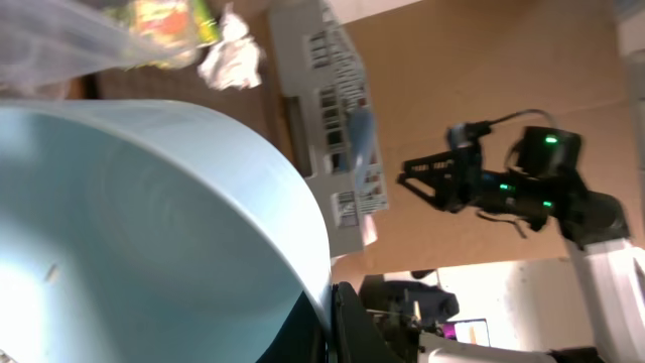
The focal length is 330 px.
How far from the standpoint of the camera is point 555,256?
0.932 m

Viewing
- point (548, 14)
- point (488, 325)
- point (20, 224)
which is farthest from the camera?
point (488, 325)

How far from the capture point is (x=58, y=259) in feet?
0.397

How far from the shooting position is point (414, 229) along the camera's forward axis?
3.405 feet

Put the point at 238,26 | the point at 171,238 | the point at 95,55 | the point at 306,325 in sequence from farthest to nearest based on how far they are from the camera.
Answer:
the point at 238,26
the point at 95,55
the point at 171,238
the point at 306,325

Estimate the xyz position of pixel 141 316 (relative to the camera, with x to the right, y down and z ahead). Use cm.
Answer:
(-7.7, 5.6, 13.6)

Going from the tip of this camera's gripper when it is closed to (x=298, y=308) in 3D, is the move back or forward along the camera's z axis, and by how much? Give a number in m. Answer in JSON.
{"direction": "back", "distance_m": 0.021}

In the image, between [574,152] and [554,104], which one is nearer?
[574,152]

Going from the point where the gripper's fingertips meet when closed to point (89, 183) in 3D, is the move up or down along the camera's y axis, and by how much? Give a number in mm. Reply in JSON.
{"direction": "up", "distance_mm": 33}

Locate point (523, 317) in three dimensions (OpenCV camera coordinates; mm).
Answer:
(1895, 1292, 3096)

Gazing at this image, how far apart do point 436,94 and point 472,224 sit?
0.406 m

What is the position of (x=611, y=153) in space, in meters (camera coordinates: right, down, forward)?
(0.770, -0.075, 0.872)

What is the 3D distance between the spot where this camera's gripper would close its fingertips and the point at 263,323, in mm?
56

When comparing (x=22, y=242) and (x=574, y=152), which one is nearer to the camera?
(x=22, y=242)

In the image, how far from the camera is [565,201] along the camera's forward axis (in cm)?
42.1

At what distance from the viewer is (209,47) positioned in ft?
1.221

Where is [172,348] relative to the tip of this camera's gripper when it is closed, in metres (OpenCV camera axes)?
(-0.062, 0.036, 0.040)

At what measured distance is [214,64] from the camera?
0.371 meters

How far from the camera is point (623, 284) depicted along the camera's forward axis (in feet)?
1.373

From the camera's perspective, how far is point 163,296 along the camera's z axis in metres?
0.142

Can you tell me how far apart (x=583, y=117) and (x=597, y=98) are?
0.058 m

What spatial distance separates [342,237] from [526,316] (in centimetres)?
335.2

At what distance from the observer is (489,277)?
3.156m

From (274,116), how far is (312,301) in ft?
1.612

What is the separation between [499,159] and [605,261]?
57.6 centimetres

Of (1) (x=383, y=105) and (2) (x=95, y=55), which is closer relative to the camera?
(2) (x=95, y=55)

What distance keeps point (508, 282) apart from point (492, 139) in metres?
2.735
